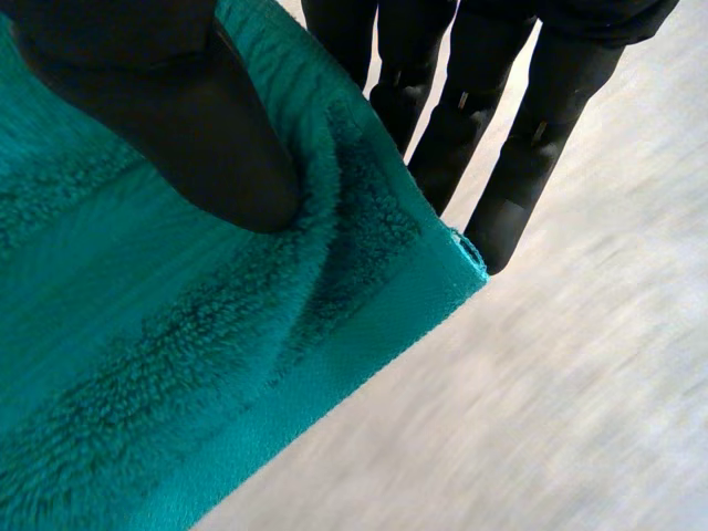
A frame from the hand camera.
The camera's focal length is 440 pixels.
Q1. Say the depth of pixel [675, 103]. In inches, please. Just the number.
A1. 28.7

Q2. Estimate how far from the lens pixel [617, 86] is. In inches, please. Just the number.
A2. 28.1

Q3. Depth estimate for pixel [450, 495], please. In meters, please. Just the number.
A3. 0.546

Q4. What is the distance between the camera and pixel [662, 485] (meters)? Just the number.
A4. 0.596

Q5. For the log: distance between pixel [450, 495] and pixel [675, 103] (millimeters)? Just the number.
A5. 726

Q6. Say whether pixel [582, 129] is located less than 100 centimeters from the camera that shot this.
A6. Yes.

